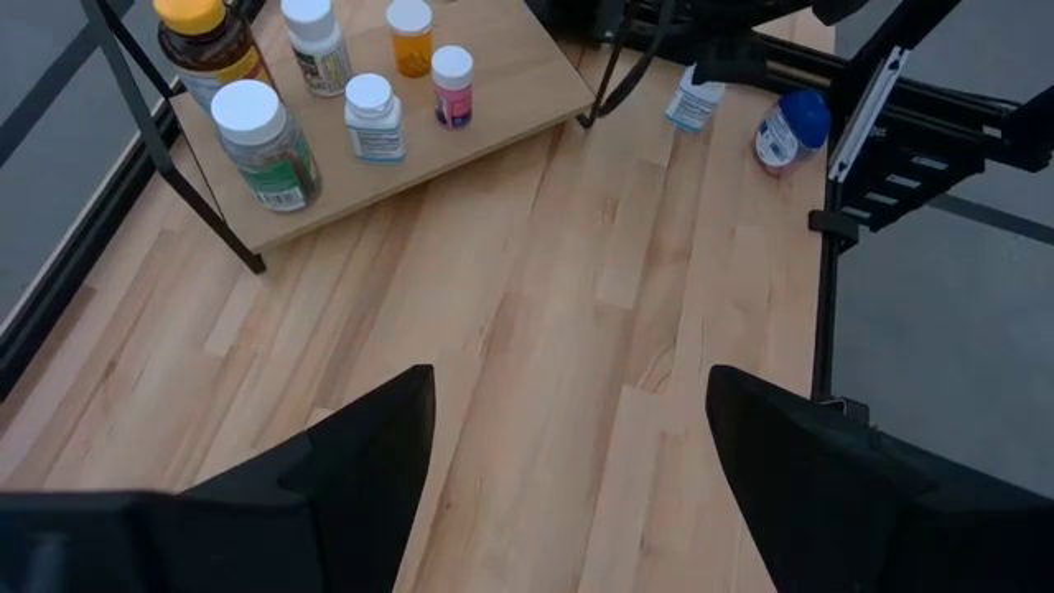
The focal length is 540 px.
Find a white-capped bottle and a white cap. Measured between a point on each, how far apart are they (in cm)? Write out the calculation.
White-capped bottle: pixel (371, 101), depth ≈ 46.1 cm
White cap: pixel (247, 106), depth ≈ 40.7 cm
Offset across the image ≈ 8.3 cm
Depth offset = 46.1 - 40.7 = 5.4 cm
Total distance = √(offset across the image² + depth offset²) = √(8.3² + 5.4²) = 9.9 cm
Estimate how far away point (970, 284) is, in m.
1.673
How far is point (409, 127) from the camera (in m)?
0.555
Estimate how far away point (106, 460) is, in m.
0.453
